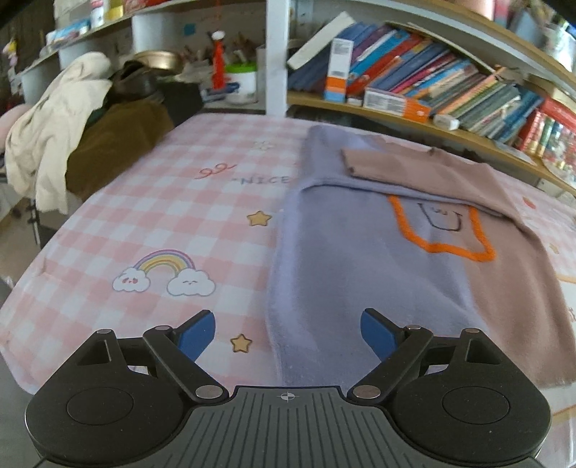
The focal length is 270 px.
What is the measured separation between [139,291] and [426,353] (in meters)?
0.223

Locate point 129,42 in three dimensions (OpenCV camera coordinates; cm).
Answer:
(-59.0, -76.0, 63.9)

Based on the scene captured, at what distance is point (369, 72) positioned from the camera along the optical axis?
18.68 inches

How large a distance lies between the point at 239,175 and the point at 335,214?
143 millimetres

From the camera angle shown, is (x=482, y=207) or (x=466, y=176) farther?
(x=466, y=176)

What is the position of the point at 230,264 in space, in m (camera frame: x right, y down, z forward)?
(-0.053, 0.015, 0.239)

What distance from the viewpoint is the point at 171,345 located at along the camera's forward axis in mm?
79

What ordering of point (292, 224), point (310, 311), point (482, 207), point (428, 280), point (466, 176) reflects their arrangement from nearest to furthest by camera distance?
point (310, 311), point (428, 280), point (292, 224), point (482, 207), point (466, 176)

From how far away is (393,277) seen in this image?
0.729ft

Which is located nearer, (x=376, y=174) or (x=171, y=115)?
(x=376, y=174)

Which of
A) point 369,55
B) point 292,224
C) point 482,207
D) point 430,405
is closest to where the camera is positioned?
point 430,405

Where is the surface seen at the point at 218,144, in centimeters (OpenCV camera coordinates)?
(-11.7, -17.1, 41.1)

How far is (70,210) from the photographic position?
1.113 ft

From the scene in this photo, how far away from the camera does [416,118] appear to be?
1.550ft

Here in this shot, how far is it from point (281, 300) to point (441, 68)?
58.2 centimetres

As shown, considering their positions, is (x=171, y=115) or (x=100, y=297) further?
(x=171, y=115)

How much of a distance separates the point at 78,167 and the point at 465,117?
2.562 ft

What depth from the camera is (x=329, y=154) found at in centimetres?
35.8

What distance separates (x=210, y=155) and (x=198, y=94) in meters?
0.283

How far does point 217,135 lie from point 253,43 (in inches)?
16.38

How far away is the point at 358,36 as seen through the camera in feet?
1.399

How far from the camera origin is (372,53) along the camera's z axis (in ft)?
1.455

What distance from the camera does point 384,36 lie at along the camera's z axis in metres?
0.406
